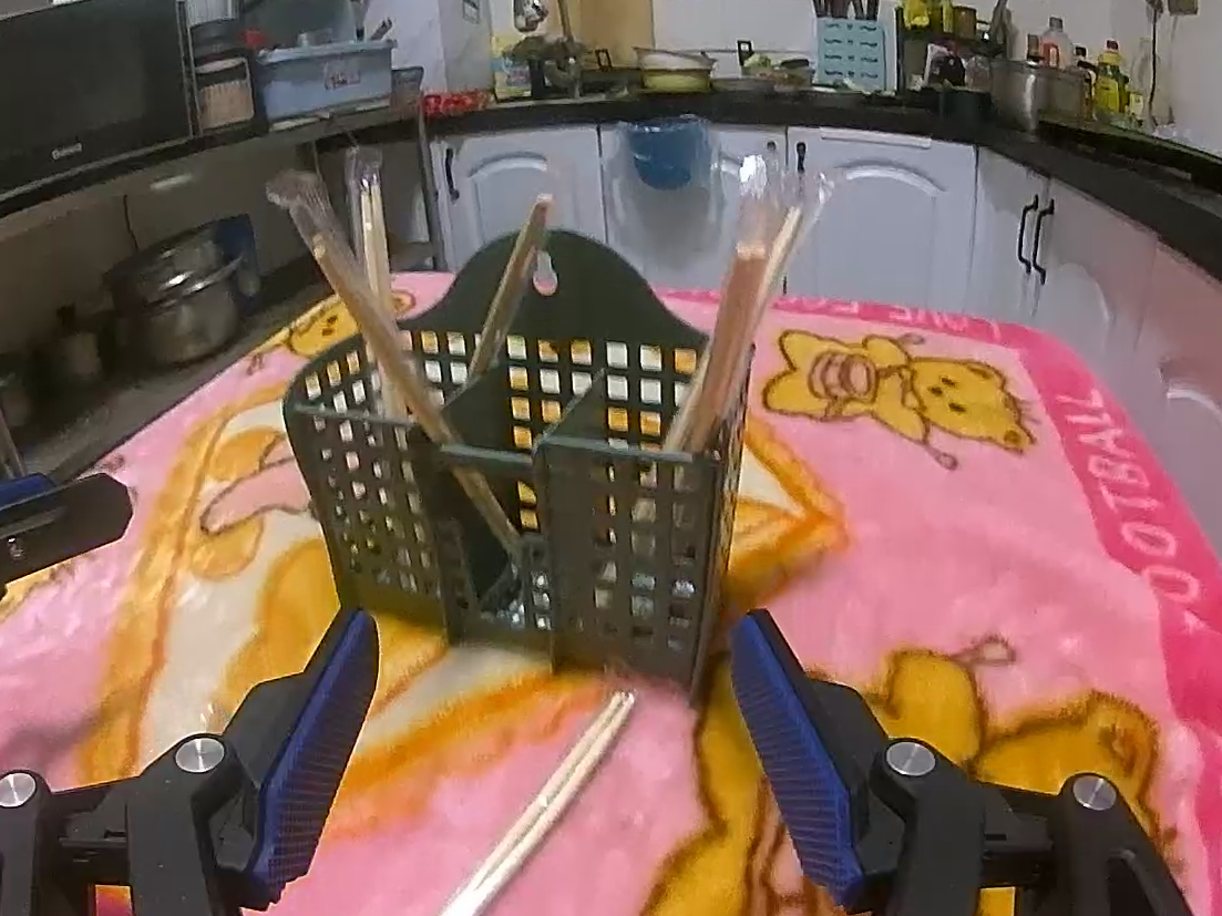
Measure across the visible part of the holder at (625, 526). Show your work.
Real span ~ 17.6 cm
Opposite edges: (477, 640), (551, 232)
Span in the image = sqrt((551 - 477)**2 + (640 - 232)**2) = 415 px
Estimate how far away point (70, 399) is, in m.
0.97
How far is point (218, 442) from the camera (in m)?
0.48
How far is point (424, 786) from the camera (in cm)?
22.7
